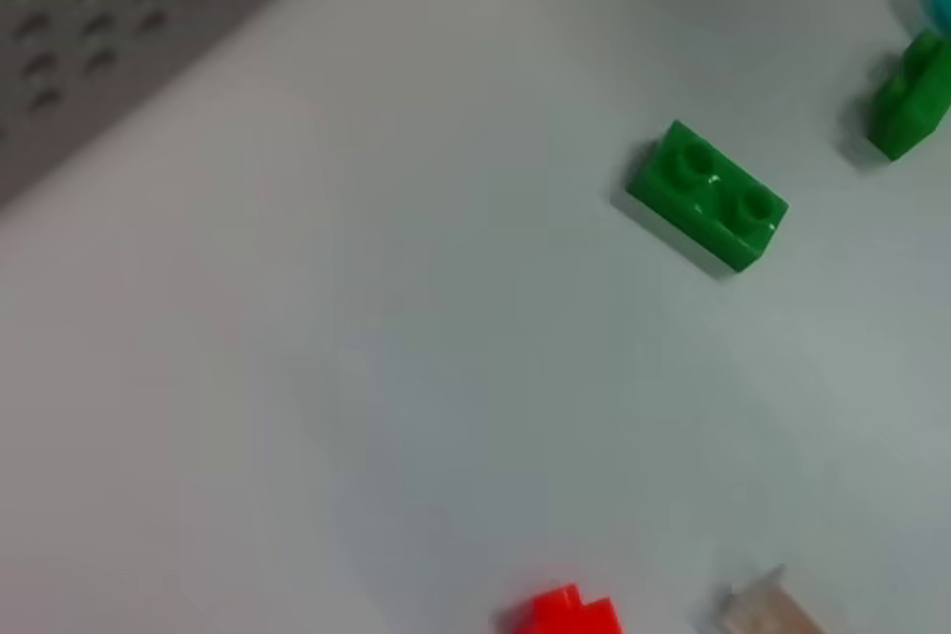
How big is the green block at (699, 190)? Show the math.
Physical size ≈ 3.1 cm
Opposite edges: (650, 154), (768, 241)
Size in pixels = √((768 - 650)² + (241 - 154)²) = 147 px
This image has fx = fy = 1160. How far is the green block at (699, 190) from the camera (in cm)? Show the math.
Depth = focal length × physical size / size in pixels = 1160 × 3.1 / 147 = 24.5 cm
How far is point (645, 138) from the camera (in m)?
0.252
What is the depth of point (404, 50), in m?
0.235
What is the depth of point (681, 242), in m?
0.250
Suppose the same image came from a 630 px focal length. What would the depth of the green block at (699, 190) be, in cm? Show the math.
Depth = focal length × physical size / size in pixels = 630 × 3.1 / 147 = 13.3 cm
